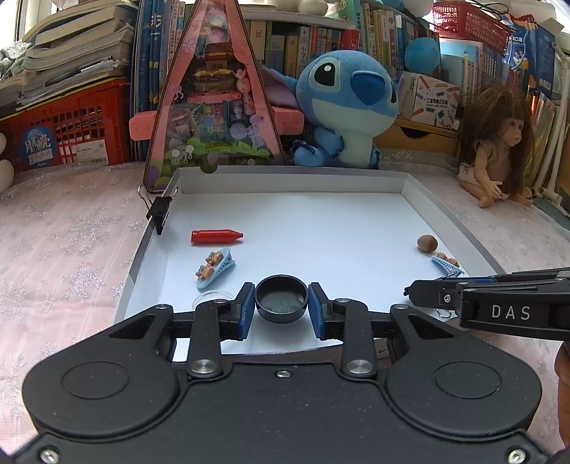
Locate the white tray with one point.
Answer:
(292, 182)

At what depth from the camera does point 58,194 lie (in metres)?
0.27

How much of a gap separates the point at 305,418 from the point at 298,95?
1.102 feet

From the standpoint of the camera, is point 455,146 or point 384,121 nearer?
point 384,121

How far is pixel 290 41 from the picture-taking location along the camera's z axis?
36.0cm

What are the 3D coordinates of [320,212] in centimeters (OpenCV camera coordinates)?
(4.0, -1.3, 28.5)

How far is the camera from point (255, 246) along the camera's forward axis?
0.23 m

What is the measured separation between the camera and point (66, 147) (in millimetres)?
310

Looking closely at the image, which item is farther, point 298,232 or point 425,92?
point 425,92

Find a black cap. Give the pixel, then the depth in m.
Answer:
(281, 298), 0.163 m

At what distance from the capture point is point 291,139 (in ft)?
1.12

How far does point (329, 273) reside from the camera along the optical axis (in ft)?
0.70

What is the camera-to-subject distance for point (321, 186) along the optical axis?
32.0 cm

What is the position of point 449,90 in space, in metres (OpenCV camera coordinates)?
(0.327, -0.265, 0.398)

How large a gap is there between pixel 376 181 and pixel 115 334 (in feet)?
1.07

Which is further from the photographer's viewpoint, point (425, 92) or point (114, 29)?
point (425, 92)

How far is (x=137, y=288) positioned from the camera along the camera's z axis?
150mm

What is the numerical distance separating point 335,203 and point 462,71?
435mm

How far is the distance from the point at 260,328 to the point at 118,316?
0.292ft
